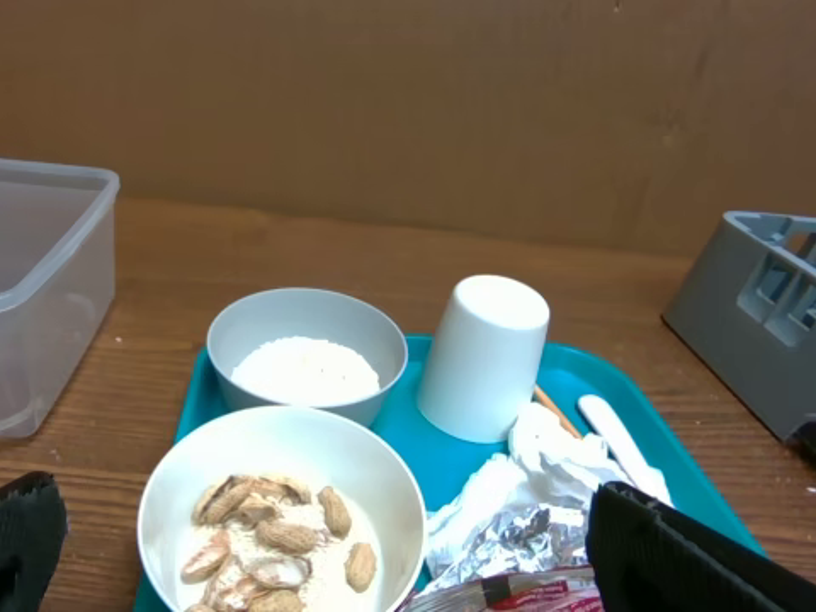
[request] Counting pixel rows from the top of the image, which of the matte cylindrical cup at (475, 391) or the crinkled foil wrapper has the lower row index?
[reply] the matte cylindrical cup
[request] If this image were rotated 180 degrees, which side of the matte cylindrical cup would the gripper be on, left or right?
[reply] right
